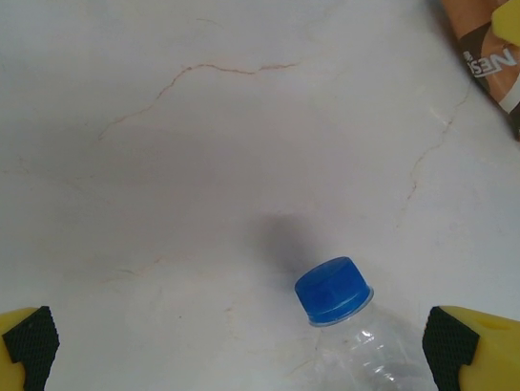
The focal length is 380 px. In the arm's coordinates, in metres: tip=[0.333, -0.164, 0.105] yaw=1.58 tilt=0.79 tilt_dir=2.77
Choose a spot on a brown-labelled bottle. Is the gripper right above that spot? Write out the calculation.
Brown-labelled bottle: pixel (493, 53)
Spot straight below the gripper: (171, 311)
Offset right in the image ≈ 0.212 m
Offset up in the image ≈ 0.163 m
Image right, in the arm's axes = (cos(yaw), sin(yaw)) = (cos(1.58), sin(1.58)) = (-0.009, 1.000)
Image up, in the arm's axes = (-sin(yaw), cos(yaw)) = (-1.000, -0.009)
Move = offset right × image right + offset up × image up = 0.212 × (-0.009, 1.000) + 0.163 × (-1.000, -0.009) = (-0.165, 0.211) m
New position = tip + move = (0.333, -0.164) + (-0.165, 0.211) = (0.168, 0.047) m
Distance to move = √((-0.165)² + 0.211²) = 0.268 m
Lined up (within 0.02 m)? 0.268 ≥ 0.02, so no
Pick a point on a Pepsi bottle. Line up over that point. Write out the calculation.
Pepsi bottle: pixel (361, 358)
Spot straight below the gripper: (171, 311)
Offset right in the image ≈ 0.103 m
Offset up in the image ≈ -0.027 m
Image right, in the arm's axes = (cos(yaw), sin(yaw)) = (cos(1.58), sin(1.58)) = (-0.009, 1.000)
Image up, in the arm's axes = (-sin(yaw), cos(yaw)) = (-1.000, -0.009)
Move = offset right × image right + offset up × image up = 0.103 × (-0.009, 1.000) + (-0.027) × (-1.000, -0.009) = (0.026, 0.103) m
New position = tip + move = (0.333, -0.164) + (0.026, 0.103) = (0.359, -0.061) m
Distance to move = √(0.026² + 0.103²) = 0.106 m
Lined up to begin with (within 0.02 m)? 0.106 ≥ 0.02, so no
